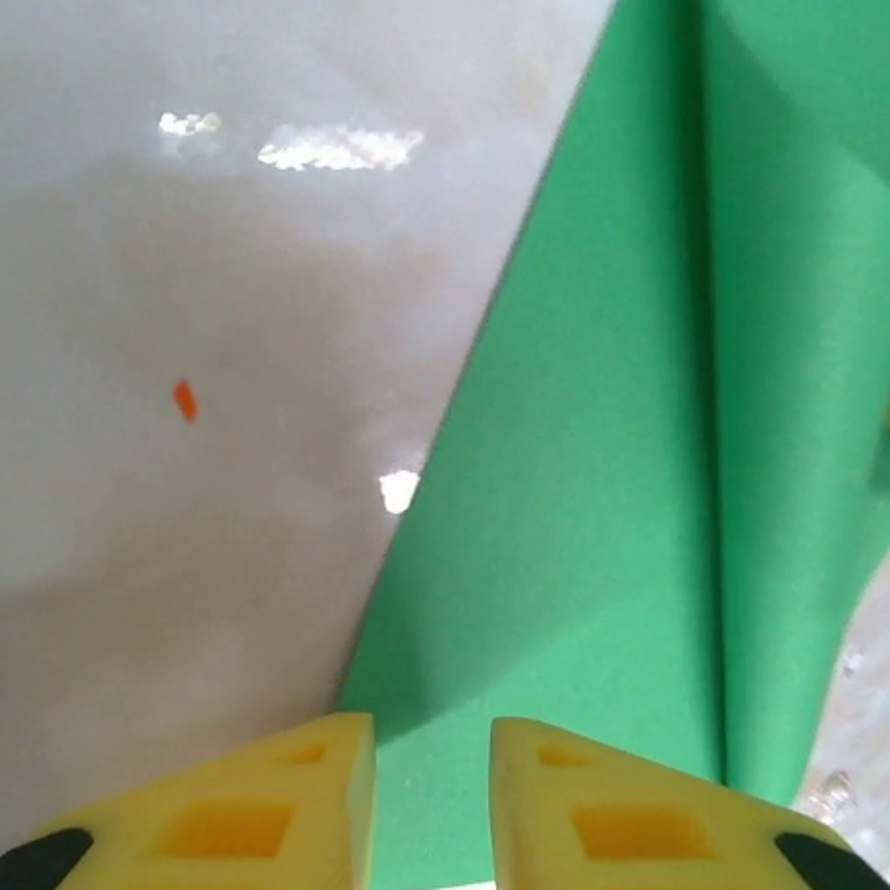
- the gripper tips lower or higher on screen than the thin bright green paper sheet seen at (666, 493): lower
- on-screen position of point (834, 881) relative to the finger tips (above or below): below
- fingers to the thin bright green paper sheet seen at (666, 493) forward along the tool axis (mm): 27
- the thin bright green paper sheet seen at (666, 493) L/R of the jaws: right
